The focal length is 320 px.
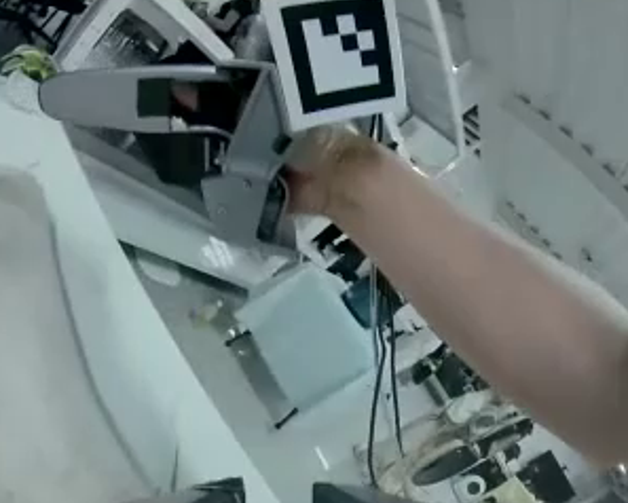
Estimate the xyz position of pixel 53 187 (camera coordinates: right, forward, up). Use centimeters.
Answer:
(-26.4, 27.7, 8.2)

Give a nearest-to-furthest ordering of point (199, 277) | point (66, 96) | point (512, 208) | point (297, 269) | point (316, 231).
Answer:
point (66, 96) → point (297, 269) → point (199, 277) → point (316, 231) → point (512, 208)

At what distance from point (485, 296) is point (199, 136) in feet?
0.633

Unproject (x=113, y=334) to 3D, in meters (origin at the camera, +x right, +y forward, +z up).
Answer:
(-0.156, 0.212, -0.059)

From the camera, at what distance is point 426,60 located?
1.706 metres

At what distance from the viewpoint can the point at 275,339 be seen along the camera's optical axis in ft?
4.996

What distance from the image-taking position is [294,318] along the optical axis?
153.0 centimetres

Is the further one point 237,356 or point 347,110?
point 237,356

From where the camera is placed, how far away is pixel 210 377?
1.411m

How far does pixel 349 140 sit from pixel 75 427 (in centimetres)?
25.2

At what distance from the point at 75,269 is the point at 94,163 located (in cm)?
169.3

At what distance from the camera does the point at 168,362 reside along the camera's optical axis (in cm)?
24.0

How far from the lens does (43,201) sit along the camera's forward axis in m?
0.248

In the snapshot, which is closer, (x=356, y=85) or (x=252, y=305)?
(x=356, y=85)

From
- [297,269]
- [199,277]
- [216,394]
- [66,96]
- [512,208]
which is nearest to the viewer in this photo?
[66,96]

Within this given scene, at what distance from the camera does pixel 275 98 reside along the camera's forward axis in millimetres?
159

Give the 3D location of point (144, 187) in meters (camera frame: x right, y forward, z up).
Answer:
(-1.008, 1.823, 0.430)

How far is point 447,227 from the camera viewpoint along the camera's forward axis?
0.202m

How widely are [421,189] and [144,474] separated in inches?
10.06

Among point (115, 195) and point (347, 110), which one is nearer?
point (347, 110)

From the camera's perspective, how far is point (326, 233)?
2791 millimetres

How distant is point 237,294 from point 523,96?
10.004 ft

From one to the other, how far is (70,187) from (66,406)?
261 mm
